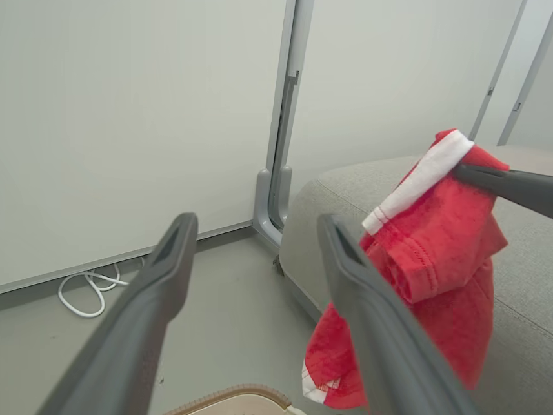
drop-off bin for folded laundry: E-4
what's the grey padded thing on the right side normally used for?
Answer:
sitting or resting on
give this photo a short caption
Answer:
robot gripper holding up red cloth
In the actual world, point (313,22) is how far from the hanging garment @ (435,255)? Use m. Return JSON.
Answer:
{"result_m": 0.725}
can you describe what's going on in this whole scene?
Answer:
a dark gripper on the right is holding up a red piece of fabric with white trim, next to a grey upholstered seat. two more gripper fingers show in the foreground. behind them are plain white panels with grey posts, and a white cord lies on the grey floor to the left.
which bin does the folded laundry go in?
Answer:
E-4
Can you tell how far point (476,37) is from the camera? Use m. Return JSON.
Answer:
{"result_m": 1.153}
